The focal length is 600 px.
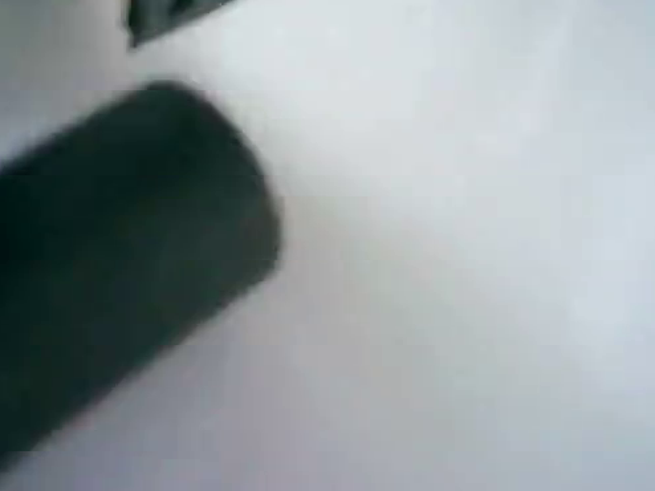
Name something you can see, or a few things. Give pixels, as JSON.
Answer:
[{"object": "dark cylindrical sleeve", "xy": [69, 284]}]

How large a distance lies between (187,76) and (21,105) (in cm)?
4.0

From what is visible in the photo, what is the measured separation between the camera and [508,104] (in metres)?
0.13

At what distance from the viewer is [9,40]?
0.13m

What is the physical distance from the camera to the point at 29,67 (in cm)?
13.0

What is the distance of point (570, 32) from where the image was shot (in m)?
0.13

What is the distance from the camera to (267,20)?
0.12 m

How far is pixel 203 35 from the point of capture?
12.6cm

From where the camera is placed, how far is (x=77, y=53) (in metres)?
0.13

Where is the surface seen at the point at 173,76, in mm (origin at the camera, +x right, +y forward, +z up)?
(-34, 131, 38)

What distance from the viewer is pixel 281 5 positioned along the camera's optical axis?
0.12m

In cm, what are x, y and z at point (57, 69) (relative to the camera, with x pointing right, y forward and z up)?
(-6.0, 13.0, 3.9)
